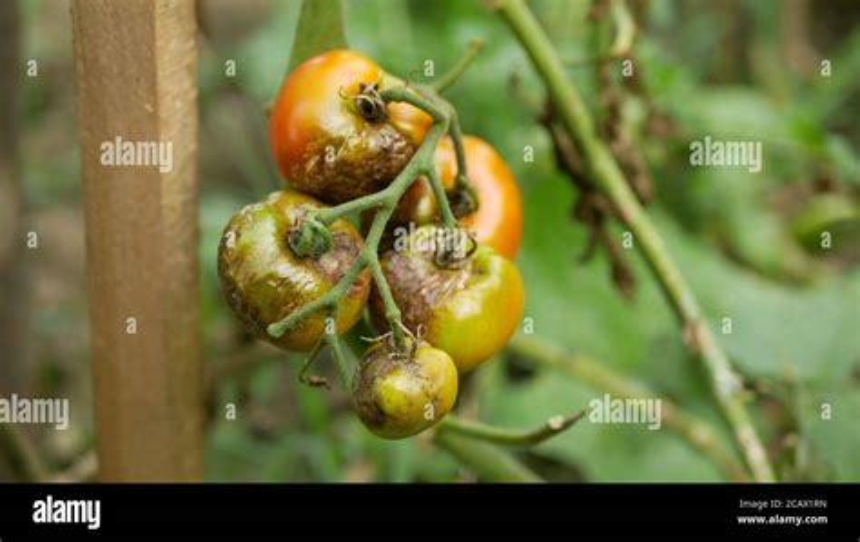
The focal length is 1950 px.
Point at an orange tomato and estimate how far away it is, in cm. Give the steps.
Position in the image: (488, 194)
Edges: (420, 180), (521, 220)
Apparent size = sqrt((521 - 420)**2 + (220 - 180)**2) = 109 px
Actual size ~ 4.3 cm
Depth = focal length * actual size / apparent size = 1950 * 4.3 / 109 = 76.9 cm
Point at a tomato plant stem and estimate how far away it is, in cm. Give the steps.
Position in the image: (380, 222)
Edges: (325, 338), (441, 102)
Apparent size = sqrt((441 - 325)**2 + (338 - 102)**2) = 263 px
Actual size ~ 9.4 cm
Depth = focal length * actual size / apparent size = 1950 * 9.4 / 263 = 69.7 cm
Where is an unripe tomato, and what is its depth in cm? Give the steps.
Position in the image: (285, 272)
Edges: (231, 218), (347, 329)
Apparent size = sqrt((347 - 231)**2 + (329 - 218)**2) = 161 px
Actual size ~ 5.7 cm
Depth = focal length * actual size / apparent size = 1950 * 5.7 / 161 = 69.0 cm
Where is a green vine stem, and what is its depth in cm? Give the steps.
Position in the image: (634, 390)
Edges: (516, 338), (748, 477)
Apparent size = sqrt((748 - 516)**2 + (477 - 338)**2) = 270 px
Actual size ~ 15.1 cm
Depth = focal length * actual size / apparent size = 1950 * 15.1 / 270 = 109.1 cm
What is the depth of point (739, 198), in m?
1.424
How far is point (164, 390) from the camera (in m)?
0.842
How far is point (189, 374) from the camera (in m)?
0.849
